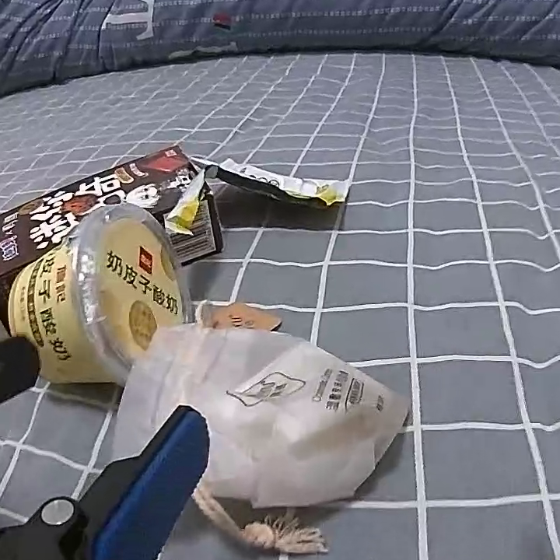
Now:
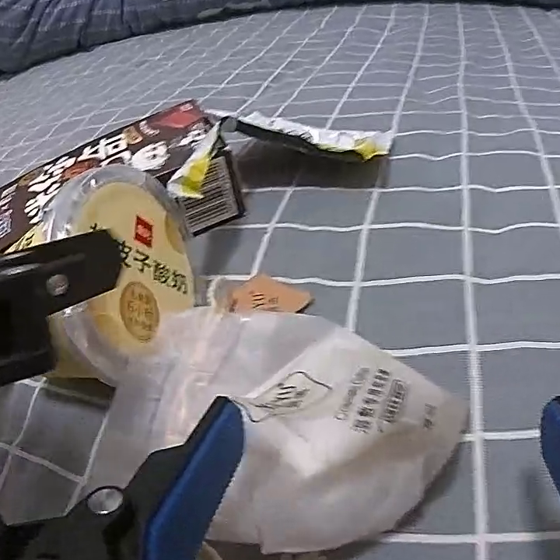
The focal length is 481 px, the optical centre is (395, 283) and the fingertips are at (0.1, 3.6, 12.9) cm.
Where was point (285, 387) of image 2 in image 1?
[266, 383]
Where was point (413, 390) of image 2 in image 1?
[367, 386]
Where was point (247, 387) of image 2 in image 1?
[234, 384]
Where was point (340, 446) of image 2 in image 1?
[317, 420]
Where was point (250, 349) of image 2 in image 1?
[233, 356]
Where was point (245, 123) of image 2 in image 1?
[223, 170]
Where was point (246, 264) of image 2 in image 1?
[225, 292]
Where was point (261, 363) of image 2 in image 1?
[244, 366]
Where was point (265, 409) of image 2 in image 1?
[254, 397]
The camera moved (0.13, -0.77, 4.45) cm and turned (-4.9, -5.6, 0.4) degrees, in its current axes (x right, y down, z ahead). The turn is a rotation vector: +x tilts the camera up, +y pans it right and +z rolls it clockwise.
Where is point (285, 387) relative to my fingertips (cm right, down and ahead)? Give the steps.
Match in image 1: (266, 383)
Lens distortion: small
Without the rotation = (266, 383) rotated by (4.9, 5.6, -0.4) degrees = (317, 340)
Shift in y = 340 - 387 = -47 px
Pixels from centre = 340 - 283 = 57 px
Depth = (focal length * move down - pixels from centre * move ahead) / shift = (481 * (-0.77) - 57 * 4.45) / (-47) = (-370.37 - 253.65) / (-47) = -624.02 / (-47) = 13.3 cm
Right of the camera: about -3.2 cm
Down from the camera: about 3.0 cm
Offset = (right, down, depth) - fingertips = (-3.2, 3.0, 13.3) - (0.1, 3.6, 12.9) = (-3.3, -0.6, 0.4) cm
Is that point where the fingertips would close? maybe
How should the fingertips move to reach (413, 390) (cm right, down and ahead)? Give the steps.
Match in image 1: (367, 386)
Lens distortion: small
Without the rotation = (367, 386) rotated by (4.9, 5.6, -0.4) degrees = (415, 344)
Shift in y = 344 - 390 = -46 px
Pixels from centre = 344 - 283 = 61 px
Depth = (focal length * move down - pixels from centre * move ahead) / shift = (481 * (-0.77) - 61 * 4.45) / (-46) = (-370.37 - 271.45) / (-46) = -641.82 / (-46) = 14.0 cm
Right of the camera = (x - centre x) * depth / focal length = (413 - 395) * 14.0 / 481 = 0.5 cm
Down from the camera = (y - centre y) * depth / focal length = (390 - 283) * 14.0 / 481 = 3.1 cm
Offset = (right, down, depth) - fingertips = (0.5, 3.1, 14.0) - (0.1, 3.6, 12.9) = (0.4, -0.5, 1.1) cm
Is that point where the fingertips would close? maybe
